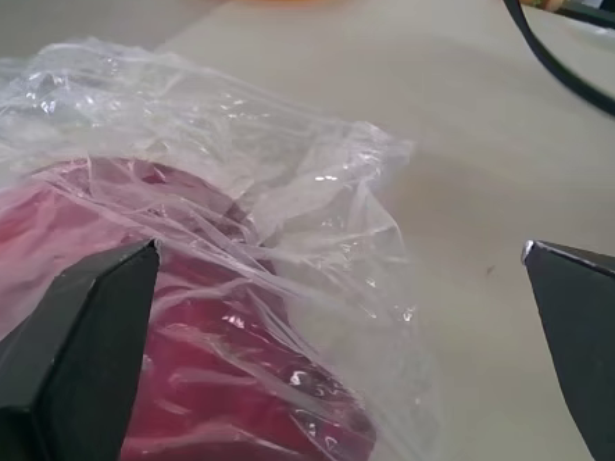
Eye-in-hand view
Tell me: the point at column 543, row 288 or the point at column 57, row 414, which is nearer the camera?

point at column 57, row 414

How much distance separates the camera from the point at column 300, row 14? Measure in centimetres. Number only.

42.2

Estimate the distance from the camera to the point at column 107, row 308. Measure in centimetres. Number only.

7.7

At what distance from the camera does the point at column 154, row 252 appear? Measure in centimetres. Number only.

10.0

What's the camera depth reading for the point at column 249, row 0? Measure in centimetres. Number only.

42.1

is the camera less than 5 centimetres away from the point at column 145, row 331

no

